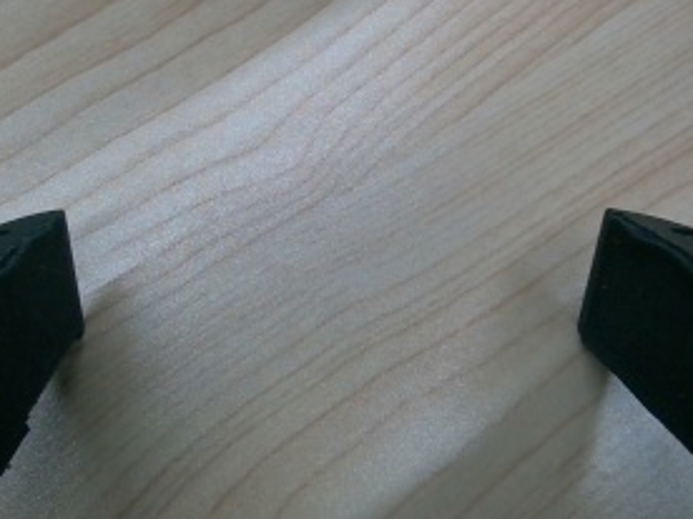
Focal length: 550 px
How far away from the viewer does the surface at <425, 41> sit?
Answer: 126 mm.
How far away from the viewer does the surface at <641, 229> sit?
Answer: 81 mm.
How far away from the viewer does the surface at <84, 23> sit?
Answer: 119 mm.
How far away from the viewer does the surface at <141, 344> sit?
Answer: 95 mm.
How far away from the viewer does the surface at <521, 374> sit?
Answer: 100 mm.
